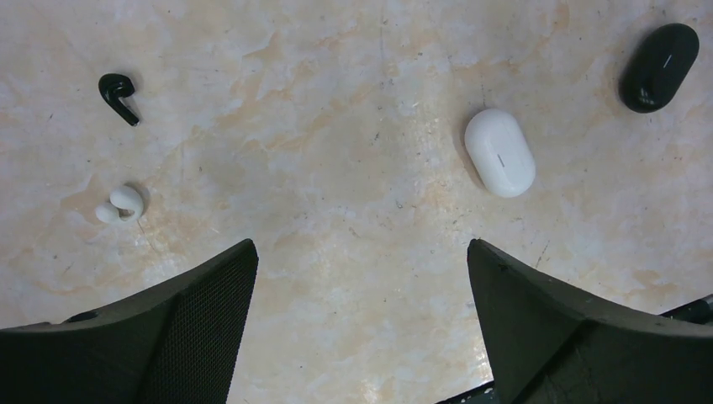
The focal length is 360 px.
Question: How far are point (85,112) and point (360,307) from each other in mm? Number only.
Answer: 227

Question: Next: point (605,47) or point (85,112), which is closer to the camera?
Answer: point (85,112)

Question: Length of the straight line joining point (464,281) and point (90,229) in mm? Number only.
Answer: 272

Question: hey which is further back, point (360,307) or point (156,330)
Answer: point (360,307)

Question: Give me the range from the camera to point (261,108). [mm] Number only.
Answer: 242

Question: Depth ordering question: point (464,281) in front of point (90,229) relative to the camera? Reply YES or NO.
Answer: NO

